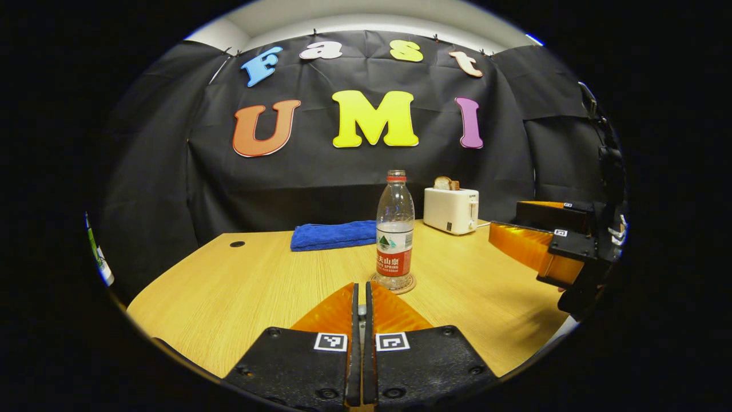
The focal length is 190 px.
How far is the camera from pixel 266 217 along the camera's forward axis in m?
0.638

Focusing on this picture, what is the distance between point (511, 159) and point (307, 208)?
3.142 ft

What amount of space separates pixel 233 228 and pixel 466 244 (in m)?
0.870

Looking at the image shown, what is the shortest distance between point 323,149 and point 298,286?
21.35 inches

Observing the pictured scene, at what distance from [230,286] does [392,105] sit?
2.807 ft

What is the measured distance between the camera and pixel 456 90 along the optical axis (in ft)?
2.201

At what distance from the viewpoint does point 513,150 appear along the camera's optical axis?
0.628m

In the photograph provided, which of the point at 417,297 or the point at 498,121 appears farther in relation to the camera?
the point at 498,121

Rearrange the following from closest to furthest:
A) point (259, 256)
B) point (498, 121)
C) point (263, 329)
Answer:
point (263, 329) → point (259, 256) → point (498, 121)

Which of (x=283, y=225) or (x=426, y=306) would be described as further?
(x=283, y=225)

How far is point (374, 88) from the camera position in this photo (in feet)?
2.085

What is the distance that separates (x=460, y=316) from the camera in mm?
192

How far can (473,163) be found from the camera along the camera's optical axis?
2.288 ft

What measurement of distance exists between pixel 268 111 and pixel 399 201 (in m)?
0.743

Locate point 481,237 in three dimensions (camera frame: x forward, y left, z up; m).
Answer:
(0.492, -0.373, -0.106)

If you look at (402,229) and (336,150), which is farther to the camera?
(336,150)

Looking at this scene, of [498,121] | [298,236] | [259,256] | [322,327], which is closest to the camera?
[322,327]

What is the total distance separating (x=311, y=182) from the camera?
64.1 centimetres

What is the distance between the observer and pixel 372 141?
25.96 inches

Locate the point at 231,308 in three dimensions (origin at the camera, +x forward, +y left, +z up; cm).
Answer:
(19.2, 21.5, -18.5)

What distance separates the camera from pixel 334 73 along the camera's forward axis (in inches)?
24.27

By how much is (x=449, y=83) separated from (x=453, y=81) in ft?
0.180

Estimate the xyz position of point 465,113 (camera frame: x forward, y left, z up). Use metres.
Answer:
(0.663, -0.485, 0.515)
